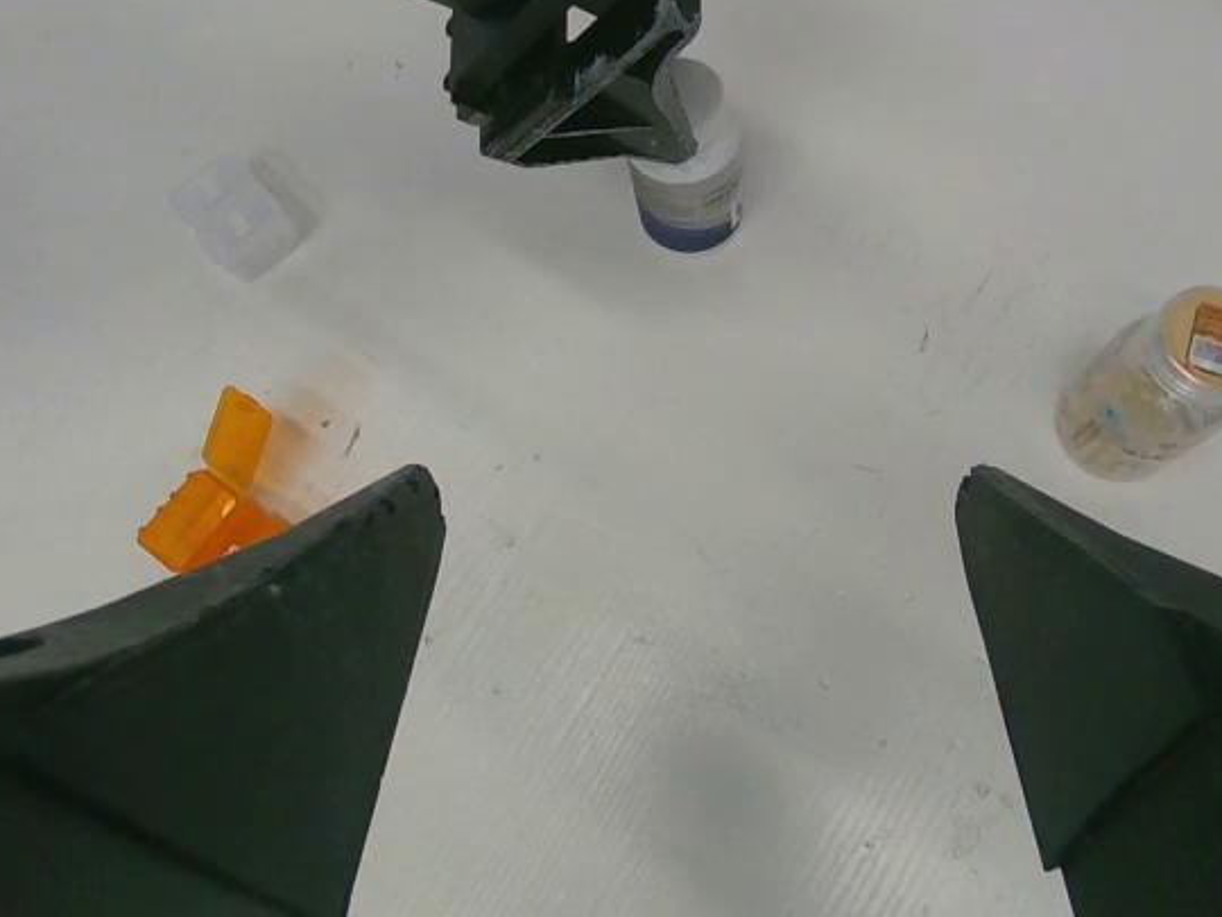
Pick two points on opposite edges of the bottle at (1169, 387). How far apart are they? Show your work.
True size: about 4.8 cm
Endpoints: (1117, 335), (1213, 431)
Apparent size = sqrt((1213 - 1117)^2 + (431 - 335)^2) = 136 px
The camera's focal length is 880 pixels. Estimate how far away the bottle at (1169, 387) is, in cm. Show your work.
Depth = focal length * true size / apparent size = 880 * 4.8 / 136 = 31.1 cm
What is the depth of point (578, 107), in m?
0.271
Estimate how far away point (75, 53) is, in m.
0.497
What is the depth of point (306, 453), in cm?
39.8
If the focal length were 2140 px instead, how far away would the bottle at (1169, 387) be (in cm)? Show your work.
Depth = focal length * true size / apparent size = 2140 * 4.8 / 136 = 75.5 cm
